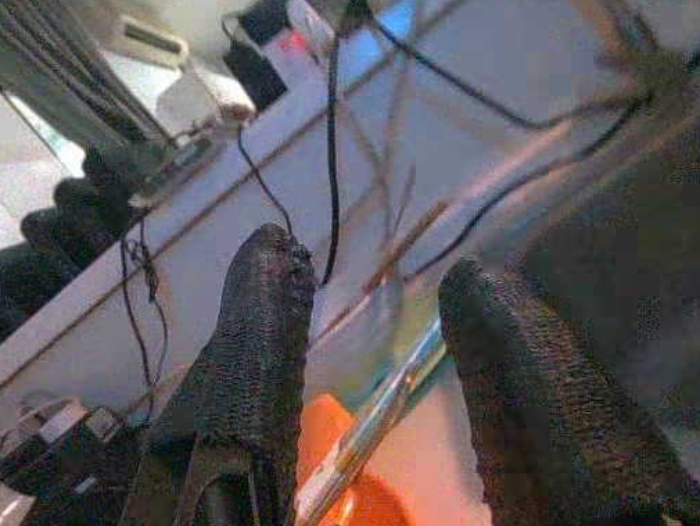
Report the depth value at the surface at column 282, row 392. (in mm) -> About 69 mm.
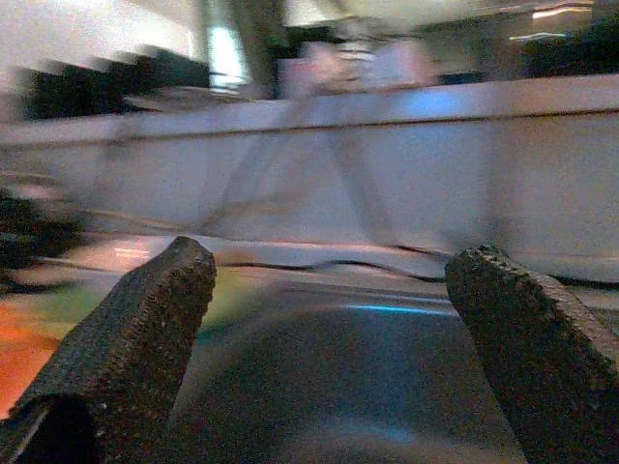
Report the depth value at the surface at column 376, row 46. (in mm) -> About 445 mm.
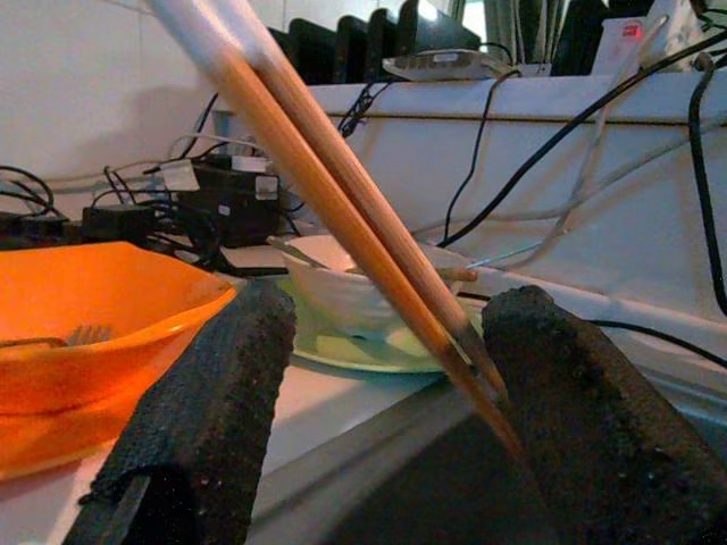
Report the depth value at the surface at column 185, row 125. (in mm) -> About 761 mm.
